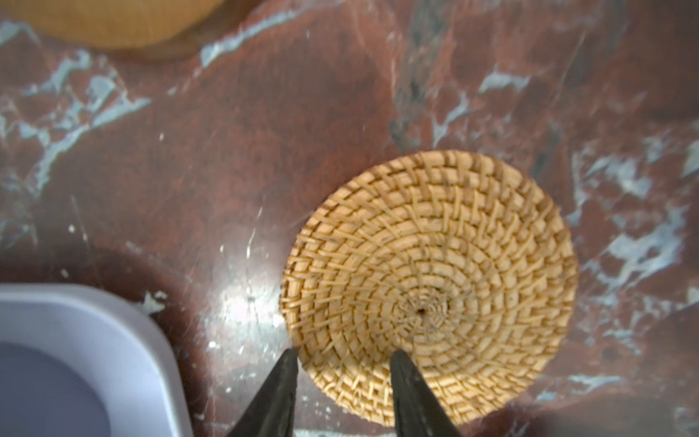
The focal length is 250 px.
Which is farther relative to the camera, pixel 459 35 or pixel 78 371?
pixel 78 371

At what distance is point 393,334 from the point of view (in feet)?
0.303

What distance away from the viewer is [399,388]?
3.10 inches

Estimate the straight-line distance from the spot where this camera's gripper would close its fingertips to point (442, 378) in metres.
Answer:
0.041

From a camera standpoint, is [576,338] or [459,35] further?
[576,338]

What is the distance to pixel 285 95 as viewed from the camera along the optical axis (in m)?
0.079

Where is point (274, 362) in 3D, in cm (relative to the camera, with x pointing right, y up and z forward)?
(-2.7, -5.6, 10.3)

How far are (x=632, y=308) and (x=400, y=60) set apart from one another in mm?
123

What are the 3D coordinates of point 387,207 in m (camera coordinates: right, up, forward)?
(0.015, 0.004, 0.081)

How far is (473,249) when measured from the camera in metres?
0.083

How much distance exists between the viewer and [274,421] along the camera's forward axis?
0.215 feet

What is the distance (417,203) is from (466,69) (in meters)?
0.040

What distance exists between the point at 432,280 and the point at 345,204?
40mm

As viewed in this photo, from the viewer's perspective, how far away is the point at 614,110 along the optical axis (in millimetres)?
77

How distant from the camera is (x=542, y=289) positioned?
85 mm

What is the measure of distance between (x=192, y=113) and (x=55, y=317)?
9.4 centimetres

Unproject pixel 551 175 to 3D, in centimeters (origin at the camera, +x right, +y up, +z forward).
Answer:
(7.1, 1.4, 8.3)

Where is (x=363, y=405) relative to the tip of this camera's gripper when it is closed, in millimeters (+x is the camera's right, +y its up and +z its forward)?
(10, -20, 6)

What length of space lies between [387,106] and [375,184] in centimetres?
2.3

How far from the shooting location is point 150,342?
0.086 m

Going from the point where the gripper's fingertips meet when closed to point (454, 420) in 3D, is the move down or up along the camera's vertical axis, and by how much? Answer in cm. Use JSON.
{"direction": "down", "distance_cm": 2.6}

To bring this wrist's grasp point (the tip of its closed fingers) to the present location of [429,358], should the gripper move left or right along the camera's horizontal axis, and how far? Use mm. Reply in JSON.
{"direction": "right", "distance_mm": 35}

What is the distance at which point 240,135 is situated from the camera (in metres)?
0.082

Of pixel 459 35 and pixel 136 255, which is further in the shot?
pixel 136 255
